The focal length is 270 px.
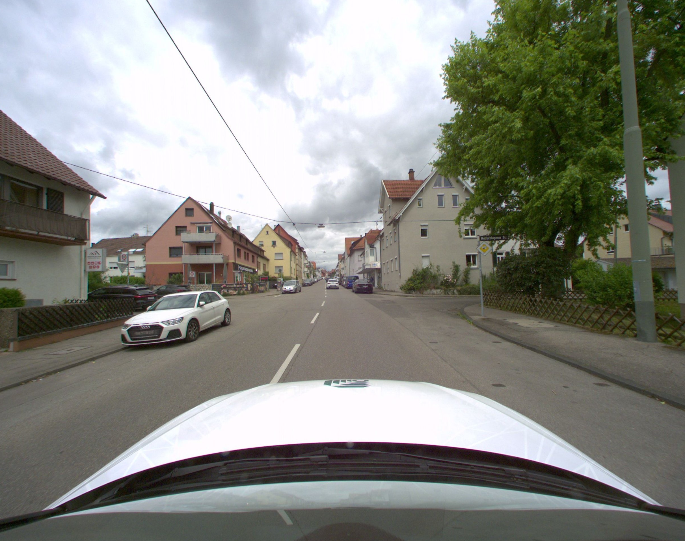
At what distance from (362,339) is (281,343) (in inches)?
79.4

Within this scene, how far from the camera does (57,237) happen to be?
12.1 meters

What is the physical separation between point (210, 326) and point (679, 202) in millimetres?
17260

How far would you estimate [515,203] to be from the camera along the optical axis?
11.7 metres

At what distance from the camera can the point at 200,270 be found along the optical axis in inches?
1443

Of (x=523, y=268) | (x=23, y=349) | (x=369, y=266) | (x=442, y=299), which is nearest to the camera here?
(x=23, y=349)

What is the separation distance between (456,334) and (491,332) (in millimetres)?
1034

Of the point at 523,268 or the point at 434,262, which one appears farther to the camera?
the point at 434,262

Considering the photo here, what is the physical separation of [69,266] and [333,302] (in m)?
13.1

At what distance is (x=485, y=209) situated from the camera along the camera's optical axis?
15.6 m

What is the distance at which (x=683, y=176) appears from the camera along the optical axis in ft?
32.7

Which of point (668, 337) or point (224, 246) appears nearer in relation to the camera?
point (668, 337)

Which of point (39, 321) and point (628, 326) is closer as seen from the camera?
point (628, 326)

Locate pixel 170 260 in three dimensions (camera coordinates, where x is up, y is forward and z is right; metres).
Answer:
(1.23, 36.44, -22.73)

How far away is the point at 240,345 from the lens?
6718 millimetres

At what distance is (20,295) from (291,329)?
9.01 m

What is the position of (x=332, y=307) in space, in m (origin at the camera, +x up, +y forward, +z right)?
(-1.95, 14.52, -0.53)

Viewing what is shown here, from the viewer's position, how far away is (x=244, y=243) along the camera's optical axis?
46.6m

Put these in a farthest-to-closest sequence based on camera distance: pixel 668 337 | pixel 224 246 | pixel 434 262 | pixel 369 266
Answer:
1. pixel 369 266
2. pixel 224 246
3. pixel 434 262
4. pixel 668 337

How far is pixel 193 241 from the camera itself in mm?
34806

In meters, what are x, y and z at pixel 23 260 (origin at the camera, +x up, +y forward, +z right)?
(0.37, 10.75, -12.47)

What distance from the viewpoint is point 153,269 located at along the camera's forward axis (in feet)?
119

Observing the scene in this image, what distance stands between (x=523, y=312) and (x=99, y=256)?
1885cm
